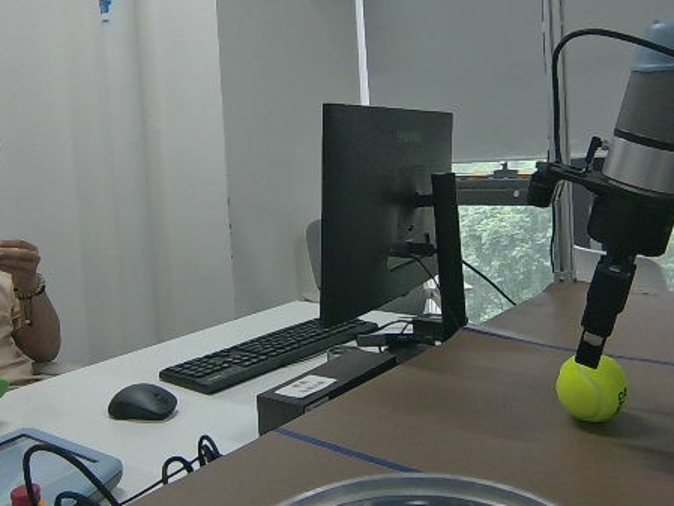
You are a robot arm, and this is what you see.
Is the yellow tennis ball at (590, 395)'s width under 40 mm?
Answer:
No.
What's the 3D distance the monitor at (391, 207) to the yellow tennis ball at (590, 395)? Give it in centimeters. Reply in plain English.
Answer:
The monitor at (391, 207) and the yellow tennis ball at (590, 395) sit about 50.7 cm from each other.
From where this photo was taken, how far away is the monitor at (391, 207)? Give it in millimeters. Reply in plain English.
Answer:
From the lens, the monitor at (391, 207) is about 1122 mm away.
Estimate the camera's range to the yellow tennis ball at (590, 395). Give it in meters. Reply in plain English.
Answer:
The yellow tennis ball at (590, 395) appears at a camera distance of 0.673 m.
